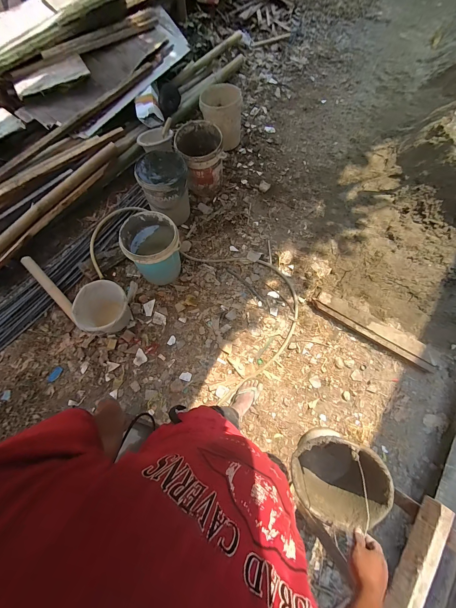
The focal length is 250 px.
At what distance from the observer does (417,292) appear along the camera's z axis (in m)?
1.639

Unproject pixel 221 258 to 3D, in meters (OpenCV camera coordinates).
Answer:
(-0.044, -0.317, 1.755)

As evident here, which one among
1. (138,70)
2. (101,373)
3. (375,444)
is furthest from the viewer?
(138,70)

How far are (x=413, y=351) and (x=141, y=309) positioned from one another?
1.646m

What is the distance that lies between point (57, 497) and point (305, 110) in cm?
298.1

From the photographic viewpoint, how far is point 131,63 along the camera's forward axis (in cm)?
182.2

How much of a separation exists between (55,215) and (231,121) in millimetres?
1483

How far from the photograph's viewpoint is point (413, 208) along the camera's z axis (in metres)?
1.897

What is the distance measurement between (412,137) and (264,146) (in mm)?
1157

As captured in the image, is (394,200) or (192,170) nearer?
(192,170)

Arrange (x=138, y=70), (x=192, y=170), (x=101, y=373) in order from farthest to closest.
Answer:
(x=138, y=70)
(x=192, y=170)
(x=101, y=373)

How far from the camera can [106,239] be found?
170.9 centimetres

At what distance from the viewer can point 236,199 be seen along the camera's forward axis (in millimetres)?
1940

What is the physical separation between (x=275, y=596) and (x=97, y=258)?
1.811 meters

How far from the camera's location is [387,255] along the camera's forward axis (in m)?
1.750

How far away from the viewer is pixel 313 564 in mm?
1147

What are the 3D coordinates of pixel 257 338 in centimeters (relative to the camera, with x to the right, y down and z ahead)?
(18.6, 21.3, 155.8)

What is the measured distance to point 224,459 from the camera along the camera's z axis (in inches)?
14.16

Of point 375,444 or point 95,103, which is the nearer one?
point 375,444

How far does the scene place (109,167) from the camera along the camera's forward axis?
1803 mm

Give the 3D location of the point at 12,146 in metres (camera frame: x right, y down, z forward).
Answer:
(-1.436, -1.049, 1.671)

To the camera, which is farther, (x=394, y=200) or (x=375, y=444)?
(x=394, y=200)

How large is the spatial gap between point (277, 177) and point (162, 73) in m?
1.225
